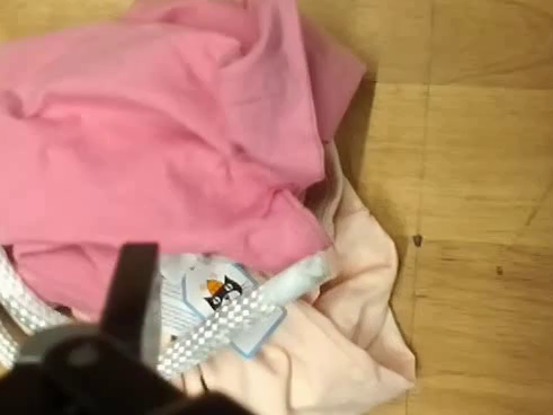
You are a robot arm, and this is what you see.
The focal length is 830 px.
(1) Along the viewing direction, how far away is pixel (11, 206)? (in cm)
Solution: 33.9 cm
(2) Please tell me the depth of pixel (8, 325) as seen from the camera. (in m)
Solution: 0.435 m
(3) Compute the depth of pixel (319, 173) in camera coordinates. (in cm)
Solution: 32.3 cm
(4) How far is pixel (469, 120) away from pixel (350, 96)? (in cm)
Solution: 6.9 cm
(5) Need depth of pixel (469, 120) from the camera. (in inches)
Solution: 16.2 in
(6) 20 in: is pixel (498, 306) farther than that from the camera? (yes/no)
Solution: no
